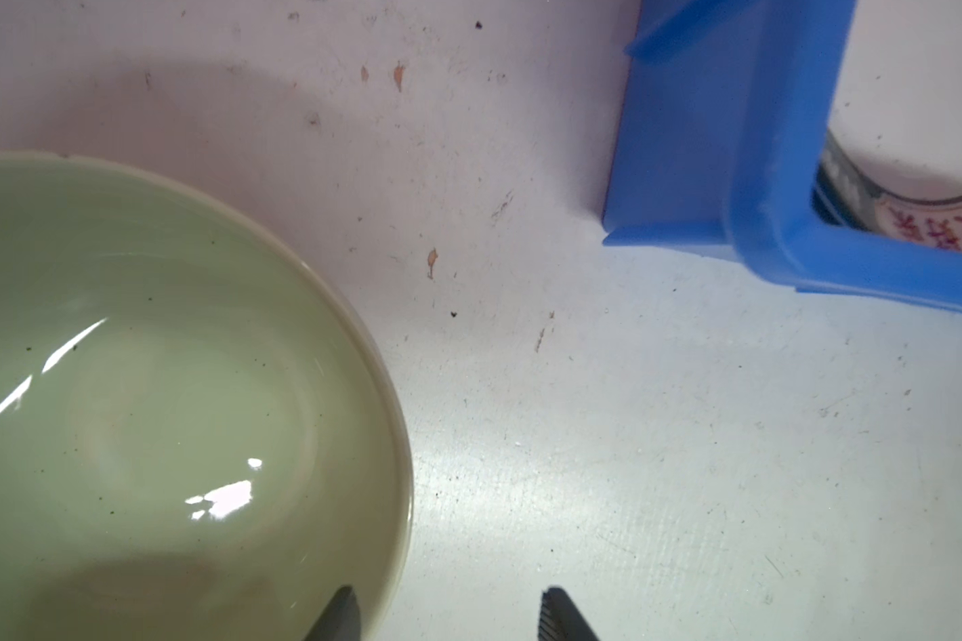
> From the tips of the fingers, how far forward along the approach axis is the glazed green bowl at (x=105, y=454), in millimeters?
About 74 mm along the axis.
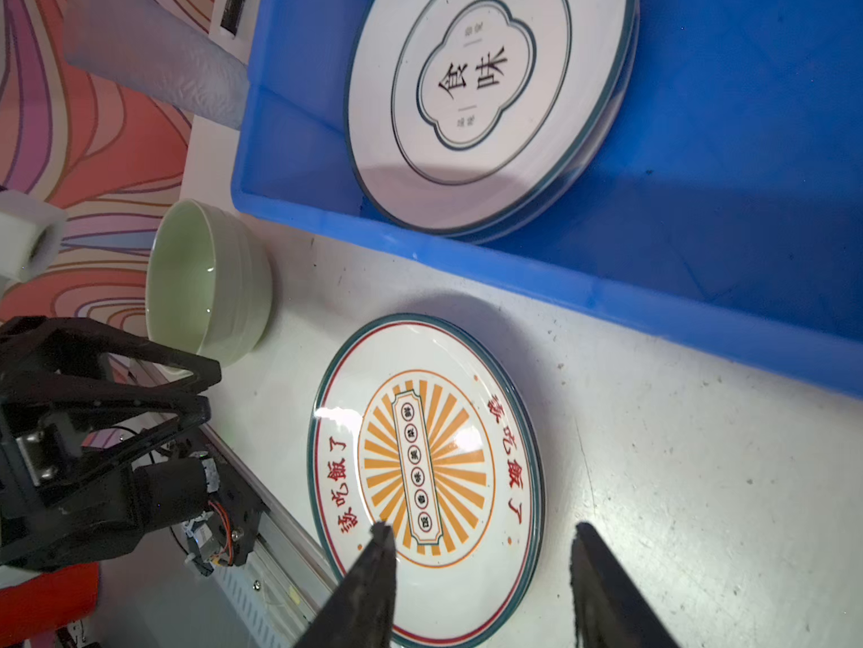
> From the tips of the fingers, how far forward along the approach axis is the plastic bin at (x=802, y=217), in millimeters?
About 106 mm along the axis.
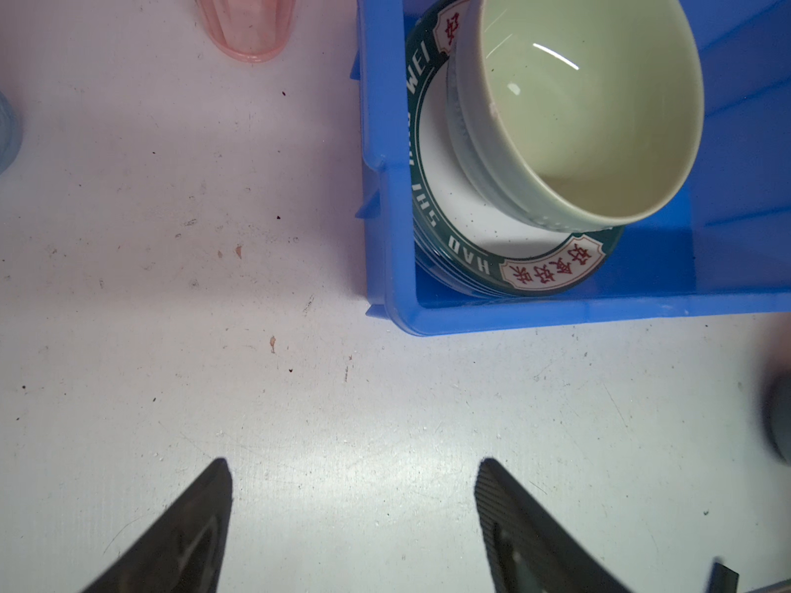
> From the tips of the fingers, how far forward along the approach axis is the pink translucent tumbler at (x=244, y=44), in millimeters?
About 203 mm along the axis.
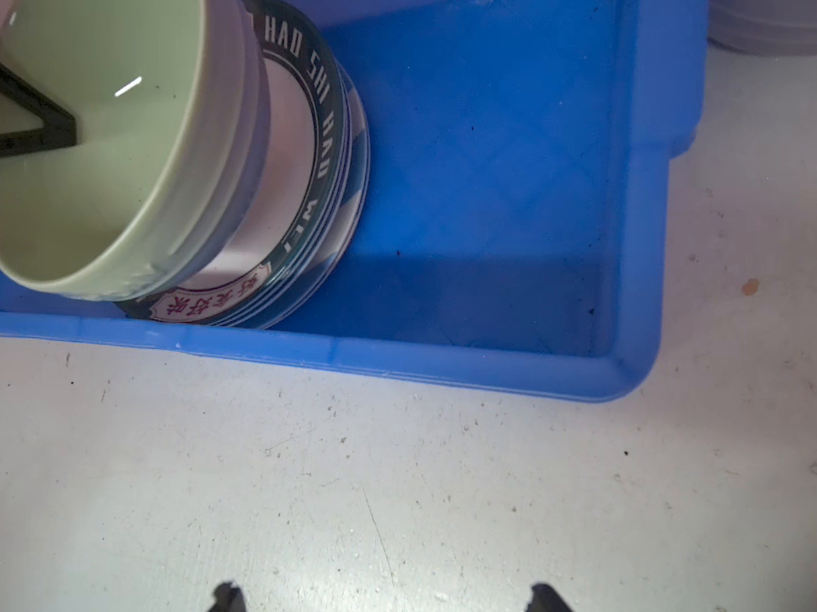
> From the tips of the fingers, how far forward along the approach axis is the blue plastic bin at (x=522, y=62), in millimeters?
About 237 mm along the axis.
